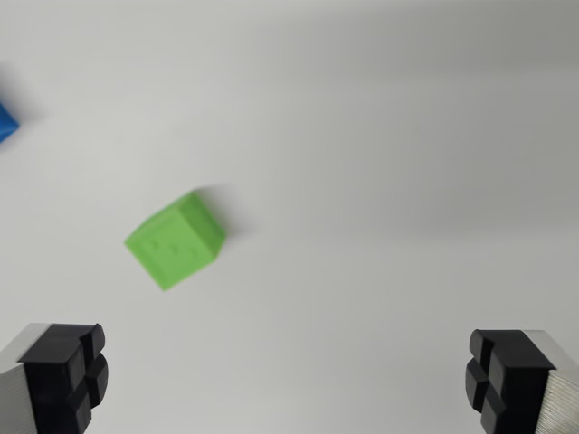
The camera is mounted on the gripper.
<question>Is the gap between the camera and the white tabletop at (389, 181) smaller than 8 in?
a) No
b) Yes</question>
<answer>a)</answer>
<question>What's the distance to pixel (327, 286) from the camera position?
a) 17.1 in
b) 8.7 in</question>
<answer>a)</answer>
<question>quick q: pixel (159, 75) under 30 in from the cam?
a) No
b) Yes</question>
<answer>b)</answer>
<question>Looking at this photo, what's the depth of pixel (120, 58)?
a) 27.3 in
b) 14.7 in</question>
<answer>b)</answer>
